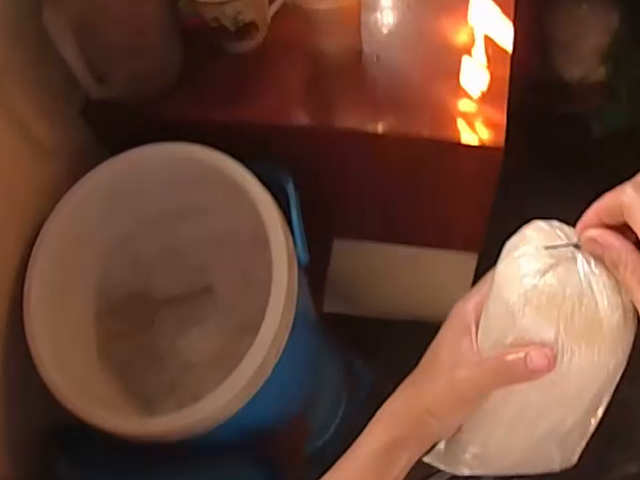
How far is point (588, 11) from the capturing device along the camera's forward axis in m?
1.207

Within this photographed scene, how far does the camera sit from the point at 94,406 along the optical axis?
0.571m

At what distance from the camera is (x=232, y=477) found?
880 millimetres

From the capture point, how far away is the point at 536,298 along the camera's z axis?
29.5cm

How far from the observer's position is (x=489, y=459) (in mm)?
379

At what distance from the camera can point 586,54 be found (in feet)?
4.195

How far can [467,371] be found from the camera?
32.3 centimetres

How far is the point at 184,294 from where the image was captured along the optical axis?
2.370 ft
